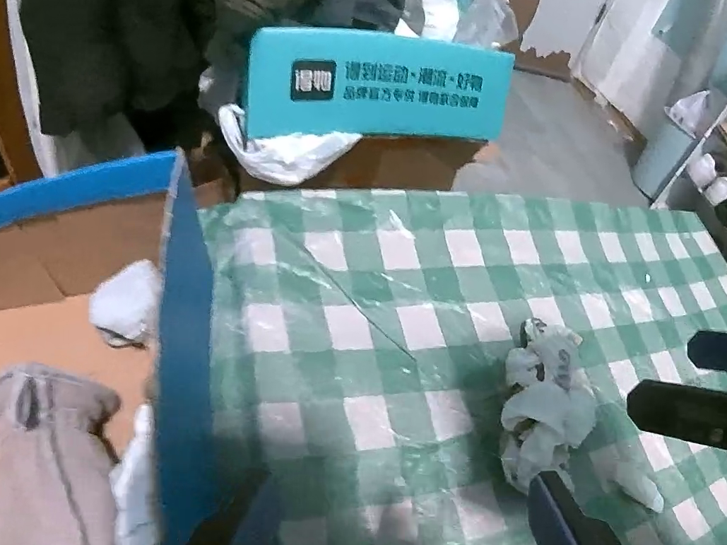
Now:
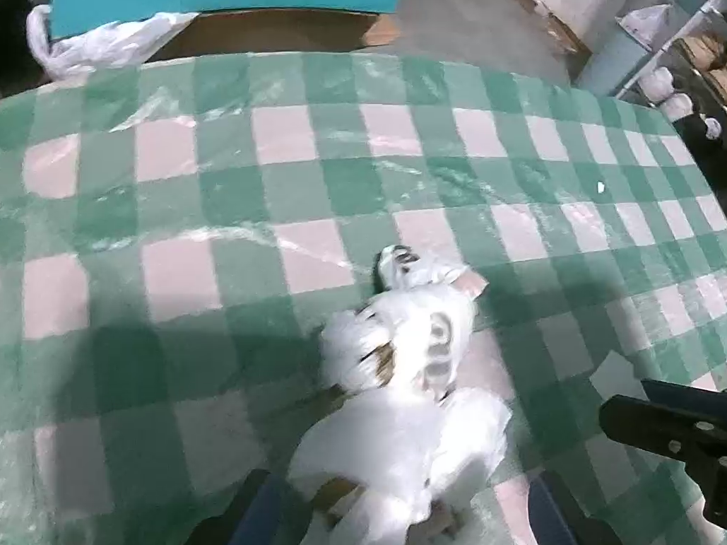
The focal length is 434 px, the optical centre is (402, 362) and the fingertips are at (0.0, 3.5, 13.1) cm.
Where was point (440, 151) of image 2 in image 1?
[550, 260]
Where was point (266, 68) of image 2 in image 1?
[449, 204]
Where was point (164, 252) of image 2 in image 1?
[410, 312]
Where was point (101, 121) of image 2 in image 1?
[353, 226]
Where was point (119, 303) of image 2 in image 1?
[389, 338]
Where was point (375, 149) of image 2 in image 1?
[515, 260]
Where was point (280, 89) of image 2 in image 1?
[459, 218]
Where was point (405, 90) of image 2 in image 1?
[528, 220]
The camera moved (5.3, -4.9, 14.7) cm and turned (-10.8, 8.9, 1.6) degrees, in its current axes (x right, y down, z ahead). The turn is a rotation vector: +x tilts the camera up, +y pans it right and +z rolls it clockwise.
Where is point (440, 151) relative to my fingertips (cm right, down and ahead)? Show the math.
Match in image 1: (550, 260)
Lens distortion: too large to triangulate
Depth ≈ 22.1 cm
Right of the camera ≈ 2.1 cm
Down from the camera ≈ -11.8 cm
From the fingertips = (right, down, depth) − fingertips = (2.1, -11.8, 22.1) − (0.0, 3.5, 13.1) = (2.1, -15.3, 9.0) cm
Is that point where the fingertips would close? no
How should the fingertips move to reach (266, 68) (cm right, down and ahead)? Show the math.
Match in image 1: (449, 204)
Lens distortion: too large to triangulate
Depth ≈ 18.1 cm
Right of the camera ≈ -7.2 cm
Down from the camera ≈ -15.4 cm
From the fingertips = (right, down, depth) − fingertips = (-7.2, -15.4, 18.1) − (0.0, 3.5, 13.1) = (-7.2, -18.9, 5.0) cm
Is that point where the fingertips would close? no
